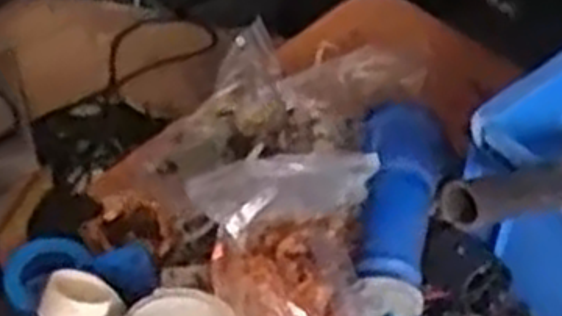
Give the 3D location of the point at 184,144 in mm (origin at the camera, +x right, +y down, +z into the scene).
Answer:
(-91, -13, 1102)

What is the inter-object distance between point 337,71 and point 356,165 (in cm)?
29.0

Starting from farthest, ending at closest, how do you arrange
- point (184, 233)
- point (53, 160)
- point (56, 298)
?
point (53, 160)
point (184, 233)
point (56, 298)

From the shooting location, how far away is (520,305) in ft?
3.07

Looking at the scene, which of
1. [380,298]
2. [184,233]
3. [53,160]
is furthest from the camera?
[53,160]

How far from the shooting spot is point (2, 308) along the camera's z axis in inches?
38.16

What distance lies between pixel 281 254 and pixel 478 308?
190 mm

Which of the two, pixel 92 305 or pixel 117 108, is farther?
pixel 117 108

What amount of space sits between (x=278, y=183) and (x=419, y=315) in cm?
18.8

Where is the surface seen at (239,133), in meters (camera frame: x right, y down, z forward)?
(-0.040, -0.023, 1.116)

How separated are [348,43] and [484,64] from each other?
15.1 centimetres

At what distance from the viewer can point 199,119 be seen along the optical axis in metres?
1.12

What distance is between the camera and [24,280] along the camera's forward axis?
0.96 m

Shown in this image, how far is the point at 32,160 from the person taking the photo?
143.7cm

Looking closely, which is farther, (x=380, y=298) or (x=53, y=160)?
(x=53, y=160)

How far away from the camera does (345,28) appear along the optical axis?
1212 mm

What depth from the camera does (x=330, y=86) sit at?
113.6 centimetres

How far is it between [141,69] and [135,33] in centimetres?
6.1

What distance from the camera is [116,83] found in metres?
1.52

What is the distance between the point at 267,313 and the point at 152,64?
2.503 ft

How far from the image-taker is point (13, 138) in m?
1.44

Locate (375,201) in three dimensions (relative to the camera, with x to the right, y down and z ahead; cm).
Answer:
(8.0, 3.7, 97.3)

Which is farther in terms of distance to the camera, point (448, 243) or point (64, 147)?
point (64, 147)
